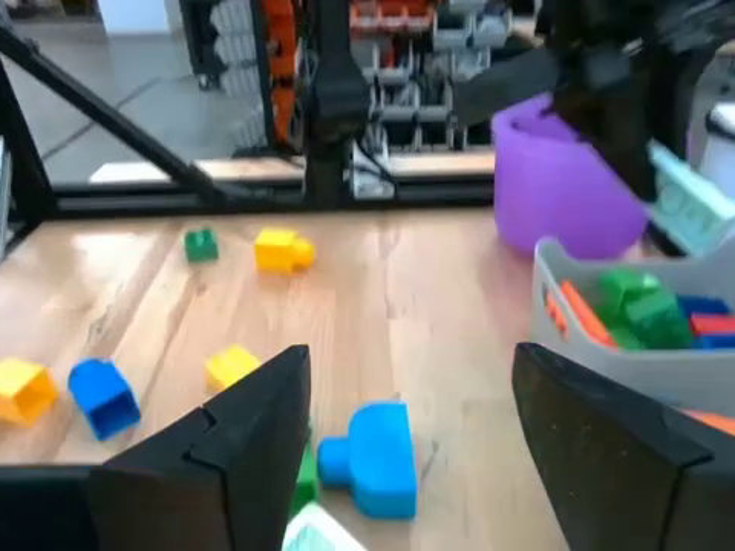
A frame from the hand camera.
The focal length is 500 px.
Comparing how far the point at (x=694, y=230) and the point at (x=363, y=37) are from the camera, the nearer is the point at (x=694, y=230).
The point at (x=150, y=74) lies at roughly 14 ft from the camera.
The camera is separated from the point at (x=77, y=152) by 10 ft.
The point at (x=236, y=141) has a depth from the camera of 9 ft.
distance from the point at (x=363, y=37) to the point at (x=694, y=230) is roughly 7 ft
